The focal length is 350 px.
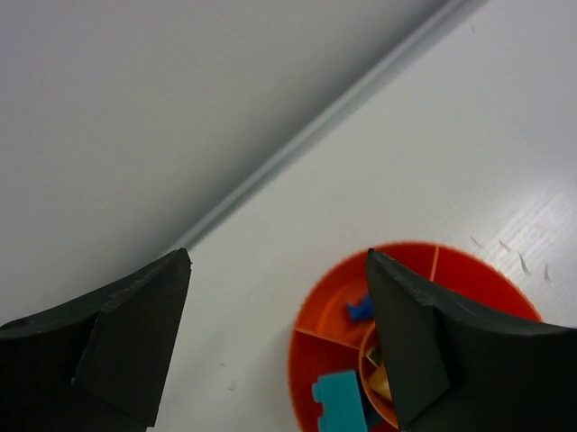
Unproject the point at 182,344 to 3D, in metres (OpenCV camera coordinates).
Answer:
(-0.101, 0.119, 0.326)

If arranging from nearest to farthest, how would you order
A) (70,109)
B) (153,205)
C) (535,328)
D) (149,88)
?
(535,328) < (70,109) < (149,88) < (153,205)

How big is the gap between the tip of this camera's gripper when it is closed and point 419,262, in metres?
0.128

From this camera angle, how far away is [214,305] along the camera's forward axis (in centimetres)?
33.2

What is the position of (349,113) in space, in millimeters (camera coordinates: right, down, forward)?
(61, -110, 378)

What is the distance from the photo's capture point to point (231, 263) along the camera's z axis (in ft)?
1.128

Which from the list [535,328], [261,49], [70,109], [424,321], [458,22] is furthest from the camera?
[458,22]

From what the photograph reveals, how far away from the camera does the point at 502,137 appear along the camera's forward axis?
0.331 m

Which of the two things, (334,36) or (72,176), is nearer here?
(72,176)

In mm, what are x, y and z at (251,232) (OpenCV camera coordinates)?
(-40, 16, 350)

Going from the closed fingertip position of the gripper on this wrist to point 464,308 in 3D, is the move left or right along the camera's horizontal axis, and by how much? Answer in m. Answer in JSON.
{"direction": "right", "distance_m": 0.048}

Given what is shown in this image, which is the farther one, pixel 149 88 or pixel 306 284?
pixel 306 284

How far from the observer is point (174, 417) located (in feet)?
0.998

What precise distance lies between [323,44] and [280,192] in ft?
0.496

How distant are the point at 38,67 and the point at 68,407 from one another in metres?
0.223

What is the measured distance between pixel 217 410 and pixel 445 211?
0.266 metres

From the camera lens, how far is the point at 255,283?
1.087 ft

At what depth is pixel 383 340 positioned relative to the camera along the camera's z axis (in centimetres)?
12.5

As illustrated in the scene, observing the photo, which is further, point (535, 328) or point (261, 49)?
point (261, 49)

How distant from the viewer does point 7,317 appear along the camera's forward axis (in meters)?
0.322

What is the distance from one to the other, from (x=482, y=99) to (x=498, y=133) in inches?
1.63

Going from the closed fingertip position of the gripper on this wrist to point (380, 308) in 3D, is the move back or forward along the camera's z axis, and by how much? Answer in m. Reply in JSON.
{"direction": "back", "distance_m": 0.021}

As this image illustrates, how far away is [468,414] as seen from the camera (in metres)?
0.070

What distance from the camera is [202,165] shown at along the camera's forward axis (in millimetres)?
351

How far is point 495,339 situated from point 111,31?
0.267 metres

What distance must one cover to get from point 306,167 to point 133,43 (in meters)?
0.188

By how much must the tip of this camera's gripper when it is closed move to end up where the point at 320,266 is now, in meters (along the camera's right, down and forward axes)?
(0.033, 0.028, 0.175)
